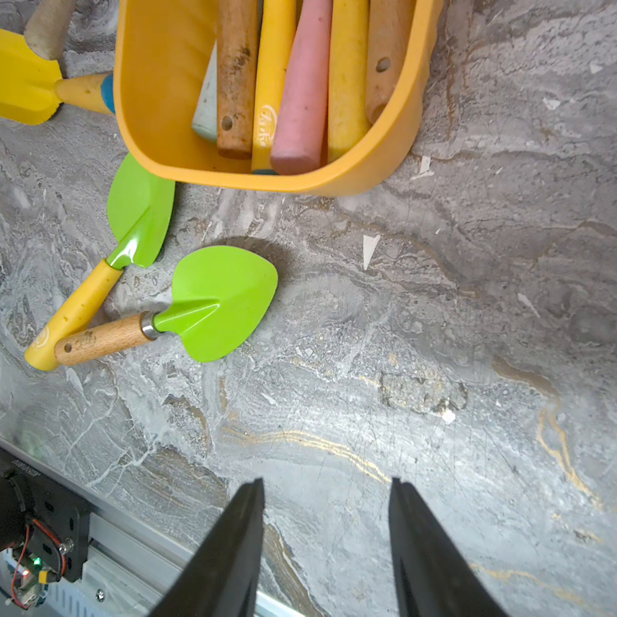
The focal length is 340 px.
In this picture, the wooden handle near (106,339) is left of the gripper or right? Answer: left
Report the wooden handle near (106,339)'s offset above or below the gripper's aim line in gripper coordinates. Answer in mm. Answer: 48 down
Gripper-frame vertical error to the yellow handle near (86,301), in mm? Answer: 33 down
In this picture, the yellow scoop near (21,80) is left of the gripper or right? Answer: left
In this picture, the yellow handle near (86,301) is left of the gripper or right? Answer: left
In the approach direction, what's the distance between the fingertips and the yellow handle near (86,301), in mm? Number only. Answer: 183
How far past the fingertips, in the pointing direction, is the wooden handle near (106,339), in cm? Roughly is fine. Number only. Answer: 15
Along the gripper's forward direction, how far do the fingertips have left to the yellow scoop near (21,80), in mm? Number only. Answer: 300
